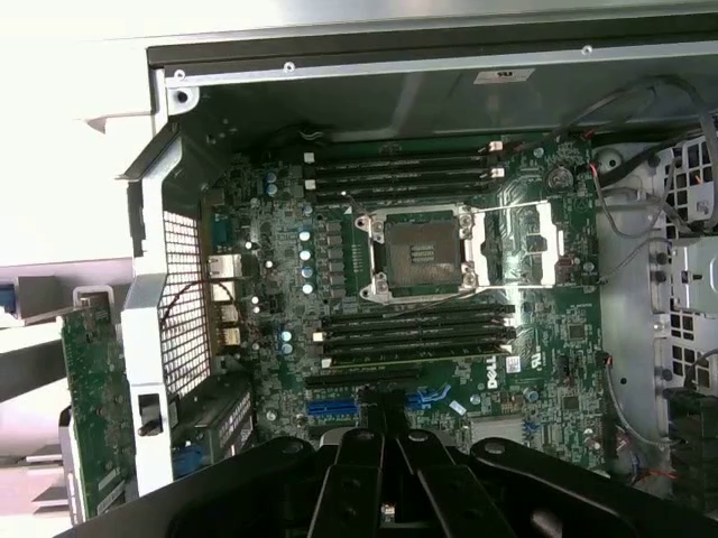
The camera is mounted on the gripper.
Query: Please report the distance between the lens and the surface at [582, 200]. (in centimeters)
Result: Around 35.1 centimeters
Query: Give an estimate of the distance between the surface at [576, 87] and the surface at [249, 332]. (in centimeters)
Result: Around 28.0 centimeters
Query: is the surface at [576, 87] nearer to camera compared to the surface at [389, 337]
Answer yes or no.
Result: Yes
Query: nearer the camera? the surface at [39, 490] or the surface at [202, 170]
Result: The surface at [202, 170]
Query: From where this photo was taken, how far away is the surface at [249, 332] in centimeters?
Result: Around 34.6 centimeters
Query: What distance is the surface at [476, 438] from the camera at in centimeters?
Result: Around 34.8 centimeters
